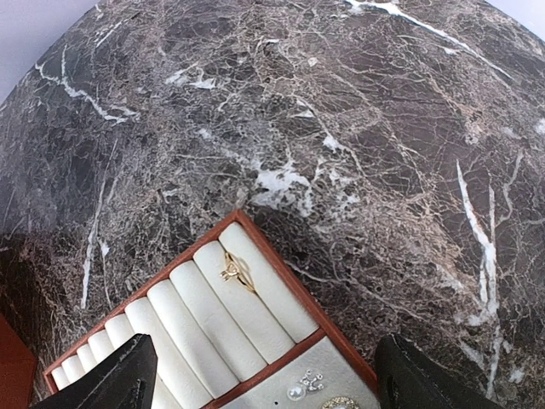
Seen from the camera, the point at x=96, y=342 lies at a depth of 0.117 m.
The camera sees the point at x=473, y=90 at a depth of 0.136 m.
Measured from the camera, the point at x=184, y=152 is 0.166 m away.
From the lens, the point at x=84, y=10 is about 0.298 m away.
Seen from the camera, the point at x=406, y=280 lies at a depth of 0.117 m.
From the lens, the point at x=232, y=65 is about 0.180 m away.
